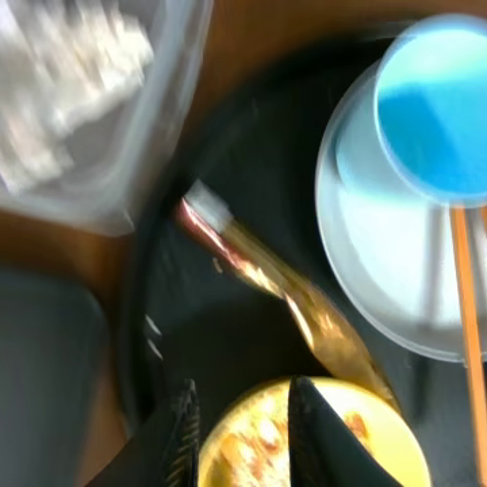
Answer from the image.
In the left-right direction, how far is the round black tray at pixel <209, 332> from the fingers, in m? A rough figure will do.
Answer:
0.02 m left
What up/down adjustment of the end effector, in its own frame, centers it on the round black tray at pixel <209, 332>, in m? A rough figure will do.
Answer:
0.08 m down
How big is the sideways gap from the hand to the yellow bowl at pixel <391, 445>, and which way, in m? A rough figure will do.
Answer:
0.08 m right
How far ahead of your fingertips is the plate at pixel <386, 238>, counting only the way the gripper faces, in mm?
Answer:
173 mm
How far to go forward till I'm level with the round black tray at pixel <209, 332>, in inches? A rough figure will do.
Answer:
5 in
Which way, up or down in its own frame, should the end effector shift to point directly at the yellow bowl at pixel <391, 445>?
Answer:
Down
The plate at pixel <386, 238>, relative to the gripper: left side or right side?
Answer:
Right
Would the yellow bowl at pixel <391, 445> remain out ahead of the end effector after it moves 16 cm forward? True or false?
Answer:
False
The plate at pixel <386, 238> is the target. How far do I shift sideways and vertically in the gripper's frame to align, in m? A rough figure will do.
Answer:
0.09 m right, then 0.04 m down
